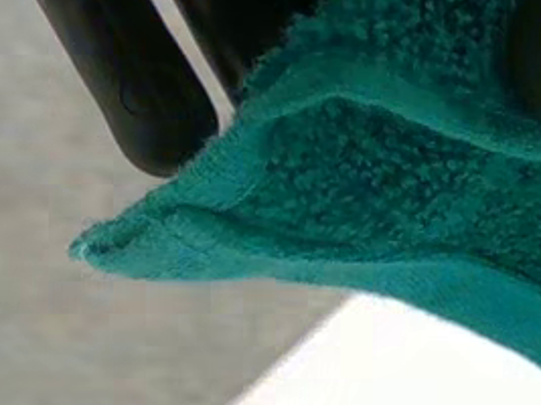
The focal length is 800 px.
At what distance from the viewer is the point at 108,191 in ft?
2.185

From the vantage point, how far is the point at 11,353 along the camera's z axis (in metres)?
0.662

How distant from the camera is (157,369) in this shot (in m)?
0.689

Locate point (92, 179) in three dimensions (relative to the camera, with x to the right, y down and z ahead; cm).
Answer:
(-14.1, -2.0, 66.2)

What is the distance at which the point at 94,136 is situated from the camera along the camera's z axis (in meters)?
0.658

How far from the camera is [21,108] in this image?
644 mm

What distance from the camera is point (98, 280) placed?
0.671 meters

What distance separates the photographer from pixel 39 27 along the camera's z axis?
0.641 metres

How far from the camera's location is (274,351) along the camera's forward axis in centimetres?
71.1

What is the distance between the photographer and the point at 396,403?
1.693 ft
